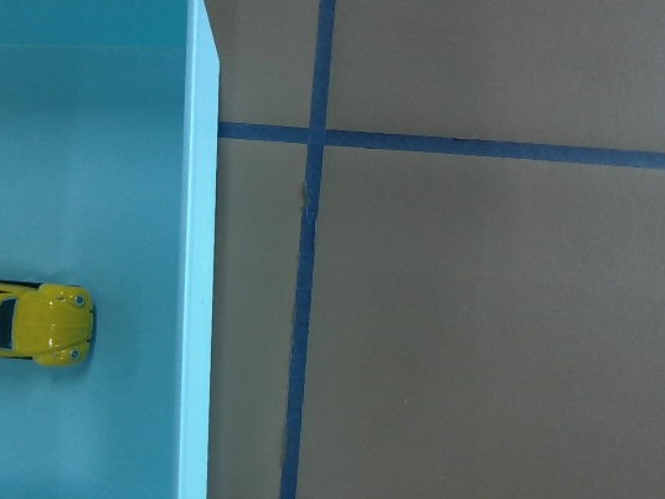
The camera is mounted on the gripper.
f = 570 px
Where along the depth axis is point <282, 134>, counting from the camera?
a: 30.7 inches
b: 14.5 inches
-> b
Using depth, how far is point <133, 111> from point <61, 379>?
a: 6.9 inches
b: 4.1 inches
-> a
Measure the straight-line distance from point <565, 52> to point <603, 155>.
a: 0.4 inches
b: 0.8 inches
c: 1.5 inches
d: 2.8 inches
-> d
